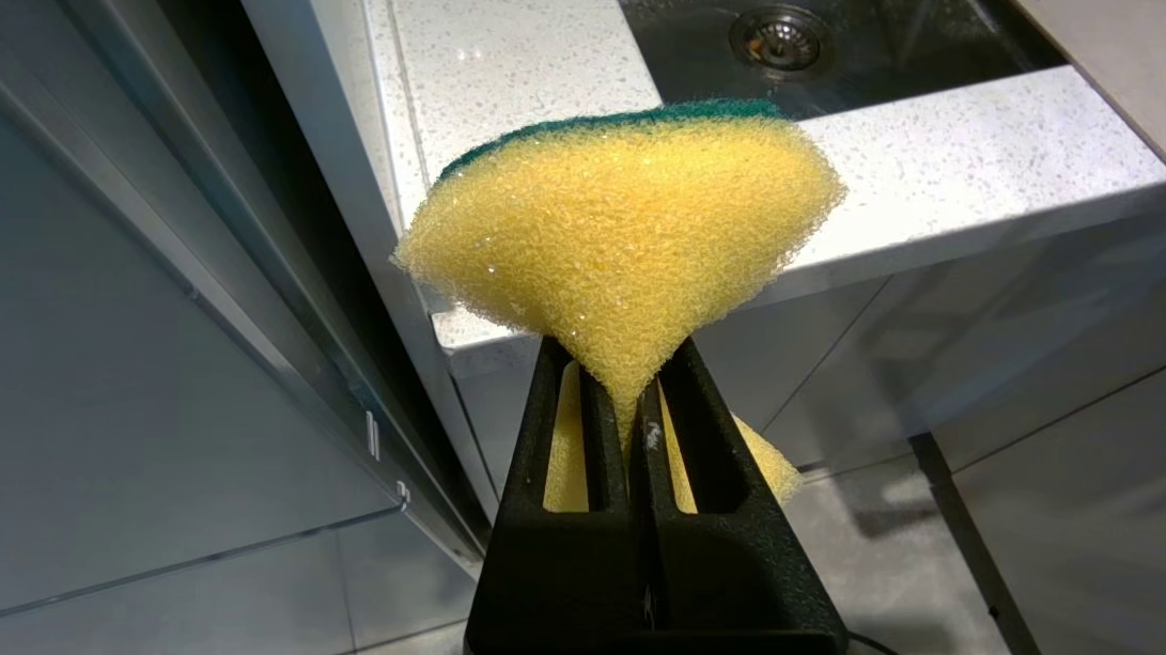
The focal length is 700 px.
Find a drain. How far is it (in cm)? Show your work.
Pixel: (780, 36)
Opposite edges: (731, 42), (830, 42)
Apparent size = 830 − 731 = 99 px
Real size ≈ 10.8 cm
Distance = focal length × real size / apparent size = 700 × 10.8 / 99 = 76.4 cm
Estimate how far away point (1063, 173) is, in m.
0.396
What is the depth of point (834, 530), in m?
1.123
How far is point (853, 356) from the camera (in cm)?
61.5
